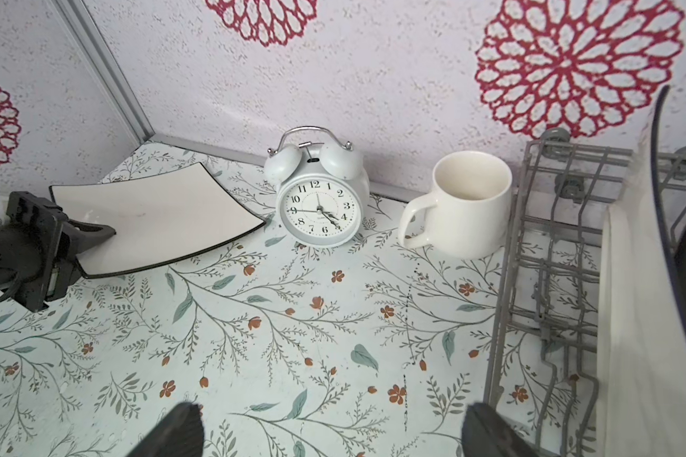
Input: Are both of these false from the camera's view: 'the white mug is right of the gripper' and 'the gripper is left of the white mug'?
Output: No.
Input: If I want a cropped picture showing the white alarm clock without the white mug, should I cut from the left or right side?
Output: Right.
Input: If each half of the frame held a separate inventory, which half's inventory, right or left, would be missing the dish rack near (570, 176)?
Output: Left.
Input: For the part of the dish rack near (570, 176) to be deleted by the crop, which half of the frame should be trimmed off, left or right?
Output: Right.
